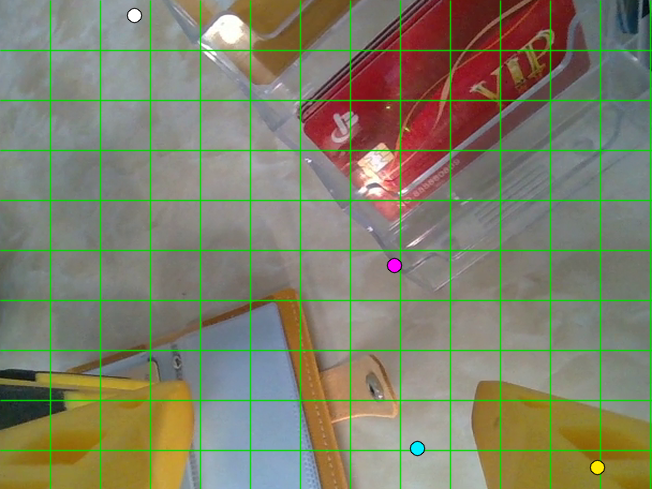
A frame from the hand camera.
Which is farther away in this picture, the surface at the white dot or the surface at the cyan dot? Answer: the surface at the white dot
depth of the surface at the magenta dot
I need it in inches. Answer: approximately 7.2 inches
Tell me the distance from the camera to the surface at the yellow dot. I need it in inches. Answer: approximately 2.3 inches
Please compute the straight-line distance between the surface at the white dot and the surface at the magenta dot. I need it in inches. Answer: approximately 10.2 inches
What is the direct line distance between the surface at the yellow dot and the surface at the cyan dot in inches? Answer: approximately 4.7 inches
